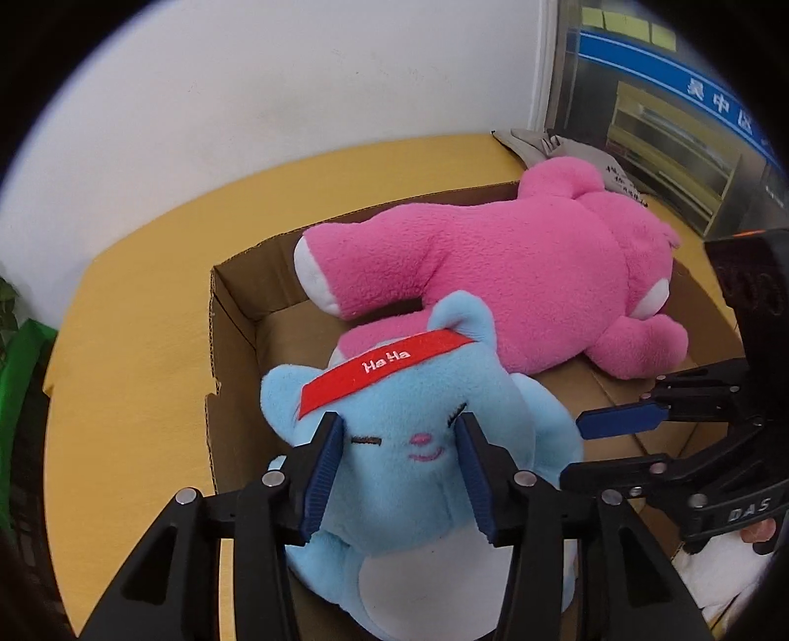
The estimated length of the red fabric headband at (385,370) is 8.0 cm.
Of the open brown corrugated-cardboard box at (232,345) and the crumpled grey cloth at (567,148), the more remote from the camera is the crumpled grey cloth.
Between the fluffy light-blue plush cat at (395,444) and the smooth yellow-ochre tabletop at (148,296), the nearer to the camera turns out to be the fluffy light-blue plush cat.
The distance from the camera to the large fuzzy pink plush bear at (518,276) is 18.9 cm.
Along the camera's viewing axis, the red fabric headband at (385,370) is 12.5 cm out.
